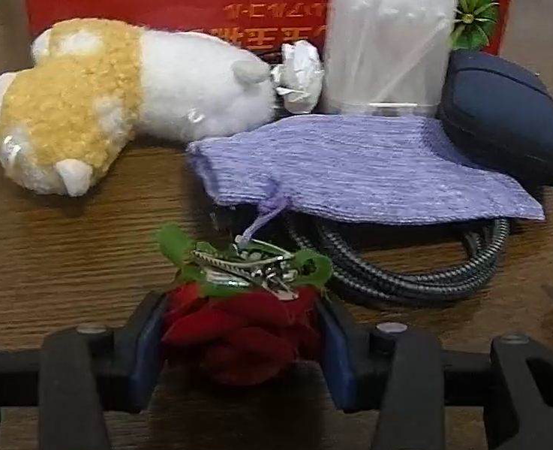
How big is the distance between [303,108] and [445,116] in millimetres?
82

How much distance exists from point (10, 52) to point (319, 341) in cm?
35.3

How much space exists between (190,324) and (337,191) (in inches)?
3.70

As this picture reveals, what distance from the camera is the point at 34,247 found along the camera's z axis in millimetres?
209

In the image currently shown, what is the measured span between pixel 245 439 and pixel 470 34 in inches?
12.73

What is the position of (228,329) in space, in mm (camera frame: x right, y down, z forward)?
(-11, 24, 127)

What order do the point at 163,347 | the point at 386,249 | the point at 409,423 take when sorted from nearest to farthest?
the point at 409,423, the point at 163,347, the point at 386,249

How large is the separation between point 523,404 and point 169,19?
291mm

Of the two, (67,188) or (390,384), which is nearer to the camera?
(390,384)

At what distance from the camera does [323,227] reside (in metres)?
0.202

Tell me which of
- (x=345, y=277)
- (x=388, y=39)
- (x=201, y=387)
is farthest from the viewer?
(x=388, y=39)

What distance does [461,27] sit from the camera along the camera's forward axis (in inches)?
14.18

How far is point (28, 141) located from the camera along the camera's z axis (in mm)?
202

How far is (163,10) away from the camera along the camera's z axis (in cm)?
30.3

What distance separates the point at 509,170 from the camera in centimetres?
24.0

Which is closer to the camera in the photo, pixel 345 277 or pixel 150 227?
pixel 345 277

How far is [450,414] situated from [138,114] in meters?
0.183

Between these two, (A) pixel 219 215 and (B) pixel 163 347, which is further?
(A) pixel 219 215

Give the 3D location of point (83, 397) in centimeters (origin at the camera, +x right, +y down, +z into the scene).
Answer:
(-2.9, 2.7, 7.9)

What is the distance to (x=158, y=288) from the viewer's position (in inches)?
7.82

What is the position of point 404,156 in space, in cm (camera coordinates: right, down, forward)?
(5.6, -2.9, 24.0)

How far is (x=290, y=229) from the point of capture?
0.205 meters

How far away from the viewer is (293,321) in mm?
129
